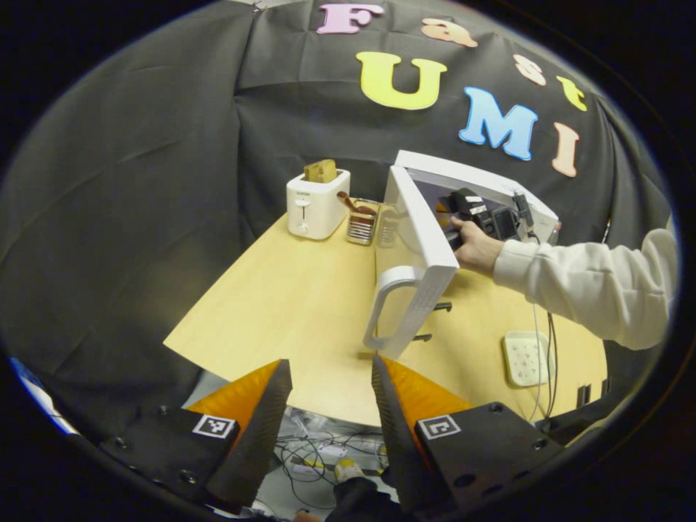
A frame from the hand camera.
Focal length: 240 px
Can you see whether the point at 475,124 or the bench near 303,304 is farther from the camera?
The point at 475,124 is more distant.
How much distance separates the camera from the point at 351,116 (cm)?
The point at 351,116 sits about 74.3cm away.
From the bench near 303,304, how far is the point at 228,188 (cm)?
My estimate is 67.9cm.
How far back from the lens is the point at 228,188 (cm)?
The depth is 80.3cm.
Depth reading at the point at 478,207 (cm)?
About 35.9cm from the camera.
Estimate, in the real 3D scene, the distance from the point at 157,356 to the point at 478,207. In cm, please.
Close to 108.9cm.
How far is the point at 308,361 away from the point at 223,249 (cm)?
Close to 73.8cm.
